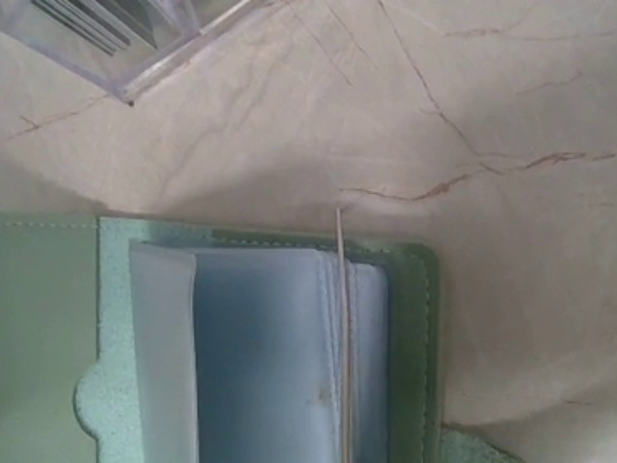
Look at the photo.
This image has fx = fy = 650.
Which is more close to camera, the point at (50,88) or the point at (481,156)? the point at (481,156)
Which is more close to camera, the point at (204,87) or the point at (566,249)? the point at (566,249)
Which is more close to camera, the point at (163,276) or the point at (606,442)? the point at (606,442)
